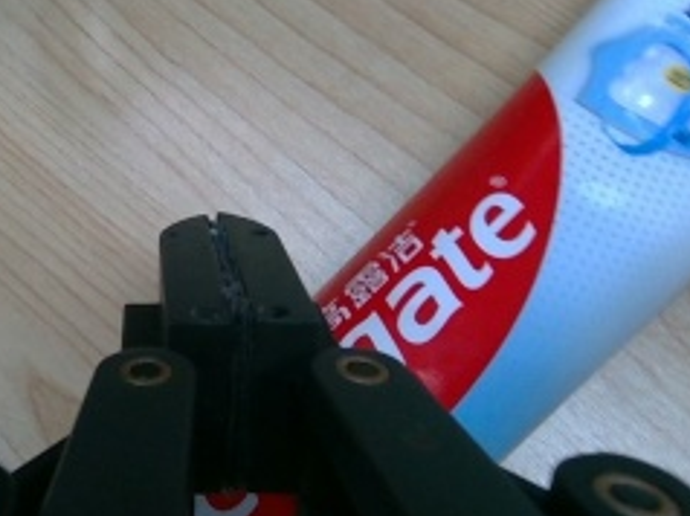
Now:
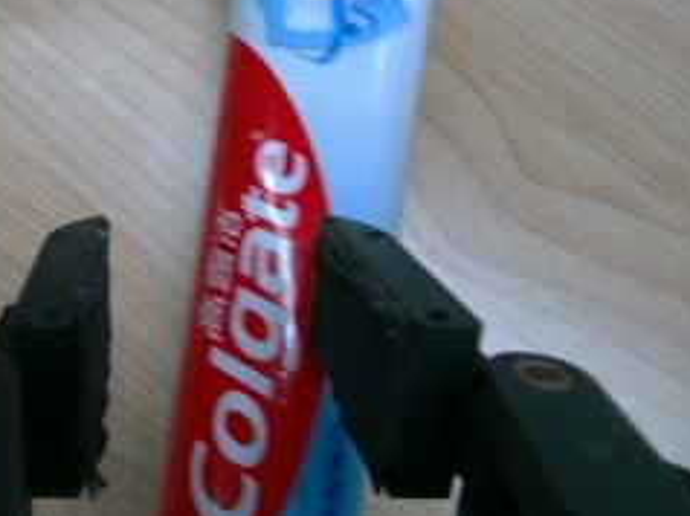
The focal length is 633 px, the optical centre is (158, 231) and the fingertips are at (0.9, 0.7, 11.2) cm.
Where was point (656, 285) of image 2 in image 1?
out of view
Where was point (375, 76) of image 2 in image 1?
[679, 201]
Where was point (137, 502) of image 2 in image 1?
out of view
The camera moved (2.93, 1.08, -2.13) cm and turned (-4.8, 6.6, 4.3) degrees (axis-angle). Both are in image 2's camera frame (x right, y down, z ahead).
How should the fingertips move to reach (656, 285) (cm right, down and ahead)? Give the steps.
In image 1: out of view, so can't triangulate
Estimated depth ≈ 14.1 cm
Right of the camera = (x - centre x) × depth / focal length = (656 - 158) × 14.1 / 633 = 11.1 cm
Down from the camera = (y - centre y) × depth / focal length = (285 - 231) × 14.1 / 633 = 1.2 cm
Offset = (right, down, depth) - fingertips = (11.1, 1.2, 14.1) - (0.9, 0.7, 11.2) = (10.2, 0.5, 2.9) cm
Would the fingertips close on that exact spot? no
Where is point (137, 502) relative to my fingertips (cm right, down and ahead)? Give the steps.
In image 1: out of view, so can't triangulate
Estimated depth ≈ 14.1 cm
Right of the camera = (x - centre x) × depth / focal length = (137 - 158) × 14.1 / 633 = -0.5 cm
Down from the camera = (y - centre y) × depth / focal length = (502 - 231) × 14.1 / 633 = 6.0 cm
Offset = (right, down, depth) - fingertips = (-0.5, 6.0, 14.1) - (0.9, 0.7, 11.2) = (-1.4, 5.3, 2.9) cm
Would the fingertips close on that exact spot? no
